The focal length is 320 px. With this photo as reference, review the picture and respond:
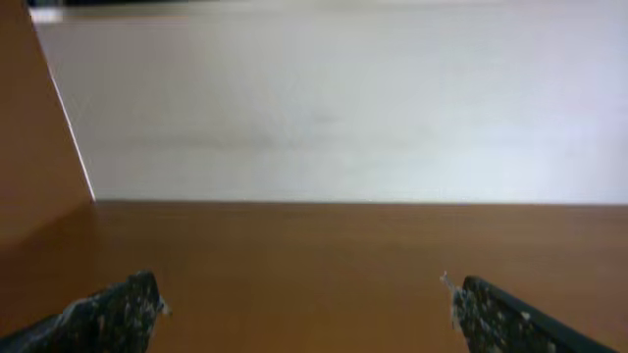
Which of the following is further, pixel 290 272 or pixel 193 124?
pixel 193 124

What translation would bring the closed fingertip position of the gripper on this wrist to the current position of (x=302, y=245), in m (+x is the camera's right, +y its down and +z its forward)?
(-0.017, 0.070, 0.388)

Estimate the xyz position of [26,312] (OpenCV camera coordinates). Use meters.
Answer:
(-0.338, 0.159, 0.370)

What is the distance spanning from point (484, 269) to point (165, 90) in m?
0.62

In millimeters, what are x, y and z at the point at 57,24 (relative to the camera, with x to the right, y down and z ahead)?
(-481, -287, 590)

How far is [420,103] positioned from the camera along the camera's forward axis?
578 mm

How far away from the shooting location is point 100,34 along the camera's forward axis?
59.0 centimetres

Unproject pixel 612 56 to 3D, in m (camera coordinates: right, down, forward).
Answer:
(0.492, -0.199, 0.521)

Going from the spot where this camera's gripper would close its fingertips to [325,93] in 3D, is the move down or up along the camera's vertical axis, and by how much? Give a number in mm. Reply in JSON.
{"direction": "up", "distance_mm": 188}

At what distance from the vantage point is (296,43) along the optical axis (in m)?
0.56

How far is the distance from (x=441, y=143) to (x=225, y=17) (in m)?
0.45

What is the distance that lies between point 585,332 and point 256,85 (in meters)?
0.57

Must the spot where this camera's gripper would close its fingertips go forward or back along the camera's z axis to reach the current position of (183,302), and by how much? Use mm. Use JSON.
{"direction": "forward", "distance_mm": 282}

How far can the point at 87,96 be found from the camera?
636 mm

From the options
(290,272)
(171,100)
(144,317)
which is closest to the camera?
(144,317)

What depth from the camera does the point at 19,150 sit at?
0.56 m

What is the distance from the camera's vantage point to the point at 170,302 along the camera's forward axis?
378mm

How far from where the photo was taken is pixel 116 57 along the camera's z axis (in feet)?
1.97

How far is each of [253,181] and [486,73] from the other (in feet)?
1.58

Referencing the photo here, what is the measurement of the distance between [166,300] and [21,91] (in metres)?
0.49

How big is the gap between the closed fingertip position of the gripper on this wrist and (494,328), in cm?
4.9

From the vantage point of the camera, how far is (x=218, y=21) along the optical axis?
22.09 inches

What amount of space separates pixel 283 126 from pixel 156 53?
27.2cm

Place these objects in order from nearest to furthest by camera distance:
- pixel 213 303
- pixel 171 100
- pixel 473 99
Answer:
pixel 213 303
pixel 473 99
pixel 171 100

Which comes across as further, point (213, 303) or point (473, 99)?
point (473, 99)

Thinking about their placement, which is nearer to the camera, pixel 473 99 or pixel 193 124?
pixel 473 99

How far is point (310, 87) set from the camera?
0.59 metres
